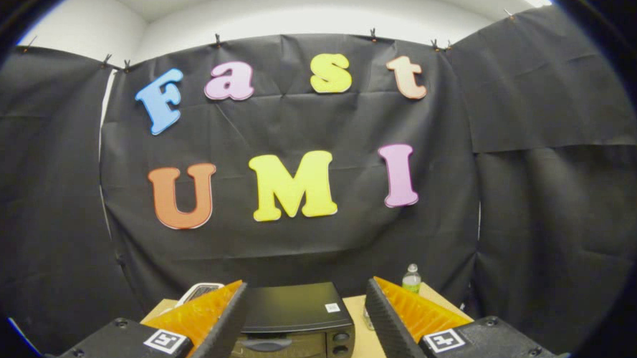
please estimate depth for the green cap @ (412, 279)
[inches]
around 22.6 in
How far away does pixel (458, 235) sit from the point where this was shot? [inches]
around 35.2 in
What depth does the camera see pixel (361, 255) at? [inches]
around 34.4 in
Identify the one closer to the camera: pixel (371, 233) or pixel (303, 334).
pixel (303, 334)
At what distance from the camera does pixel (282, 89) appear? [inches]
around 34.4 in
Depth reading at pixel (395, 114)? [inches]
around 36.2 in
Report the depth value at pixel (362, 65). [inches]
around 35.9 in
